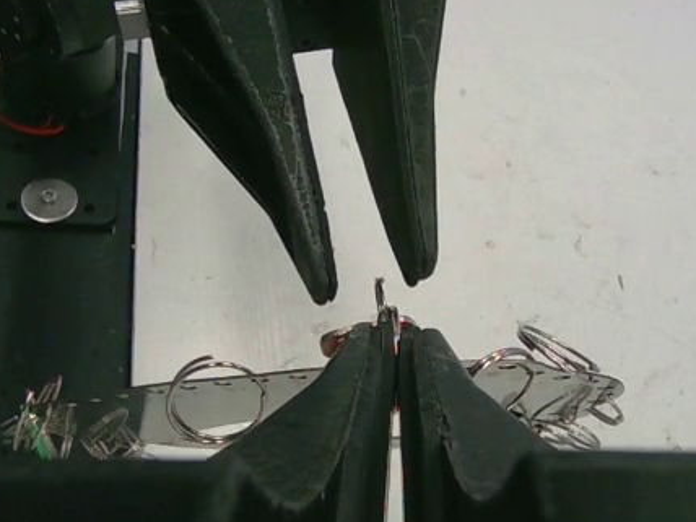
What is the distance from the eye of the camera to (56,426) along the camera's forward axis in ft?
1.22

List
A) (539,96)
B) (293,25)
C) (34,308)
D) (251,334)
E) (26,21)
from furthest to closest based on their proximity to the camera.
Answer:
(539,96)
(251,334)
(34,308)
(26,21)
(293,25)

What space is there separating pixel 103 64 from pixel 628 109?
43.5 cm

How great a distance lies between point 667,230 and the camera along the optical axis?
0.56 m

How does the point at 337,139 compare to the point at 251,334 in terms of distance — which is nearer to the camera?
the point at 251,334

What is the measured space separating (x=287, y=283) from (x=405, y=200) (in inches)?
11.67

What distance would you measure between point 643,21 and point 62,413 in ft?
2.02

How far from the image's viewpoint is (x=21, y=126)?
0.43m

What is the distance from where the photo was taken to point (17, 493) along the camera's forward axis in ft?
0.11

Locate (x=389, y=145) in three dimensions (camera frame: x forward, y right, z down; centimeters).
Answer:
(15.9, 1.0, -2.6)

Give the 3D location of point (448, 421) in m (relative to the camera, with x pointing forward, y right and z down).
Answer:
(0.091, 0.013, 0.021)

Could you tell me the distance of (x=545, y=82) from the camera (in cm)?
59.3

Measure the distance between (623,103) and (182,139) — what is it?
385mm

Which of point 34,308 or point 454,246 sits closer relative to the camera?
point 34,308

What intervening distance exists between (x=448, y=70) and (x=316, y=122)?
0.433ft

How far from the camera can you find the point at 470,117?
1.805 feet

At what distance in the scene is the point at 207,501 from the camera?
38 mm

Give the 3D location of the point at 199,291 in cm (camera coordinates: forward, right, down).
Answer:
(42.9, -8.7, 1.8)

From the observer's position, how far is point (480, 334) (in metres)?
0.47

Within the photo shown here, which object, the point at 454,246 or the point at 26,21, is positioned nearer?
the point at 26,21

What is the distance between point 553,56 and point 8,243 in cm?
45.6

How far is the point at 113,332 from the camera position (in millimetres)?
402

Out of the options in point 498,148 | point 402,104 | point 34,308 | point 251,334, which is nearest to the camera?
point 402,104
